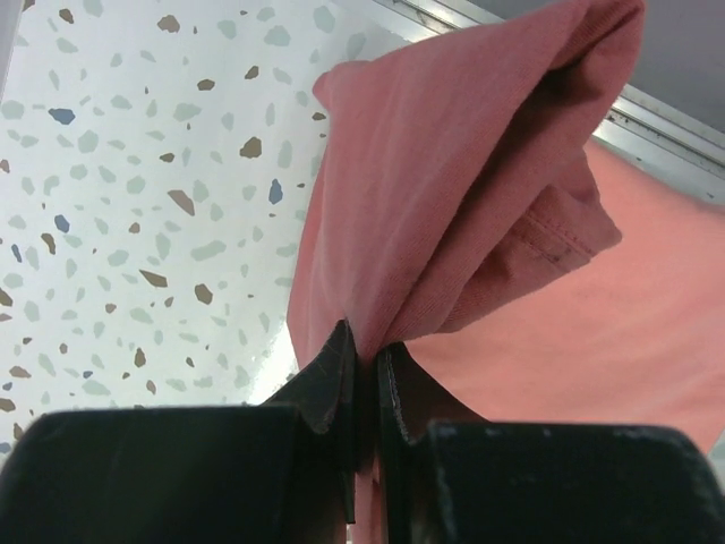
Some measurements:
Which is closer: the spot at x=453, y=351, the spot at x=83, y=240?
the spot at x=453, y=351
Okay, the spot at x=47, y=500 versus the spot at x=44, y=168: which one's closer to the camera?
the spot at x=47, y=500
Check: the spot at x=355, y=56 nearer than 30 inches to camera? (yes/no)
yes
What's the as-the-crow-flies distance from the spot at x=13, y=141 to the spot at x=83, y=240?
about 3.8 inches
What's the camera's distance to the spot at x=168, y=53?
about 13.4 inches
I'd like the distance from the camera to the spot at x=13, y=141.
about 14.4 inches
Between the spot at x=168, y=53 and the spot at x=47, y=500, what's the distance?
about 15.3 inches
